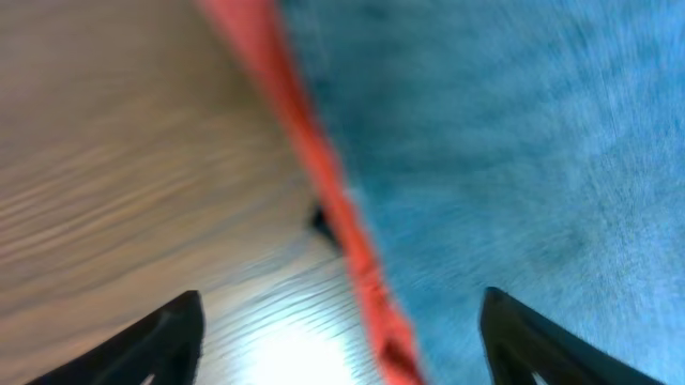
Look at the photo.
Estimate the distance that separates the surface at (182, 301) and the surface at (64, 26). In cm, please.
The distance is about 19.0 cm.
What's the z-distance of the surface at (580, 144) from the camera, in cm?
The surface at (580, 144) sits about 16.6 cm away.
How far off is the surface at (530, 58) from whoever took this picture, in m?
The surface at (530, 58) sits about 0.164 m away.
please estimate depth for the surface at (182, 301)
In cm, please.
The camera is 8.5 cm from the surface at (182, 301).
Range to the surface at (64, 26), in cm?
18.7 cm, roughly.
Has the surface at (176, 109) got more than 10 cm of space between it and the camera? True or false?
true
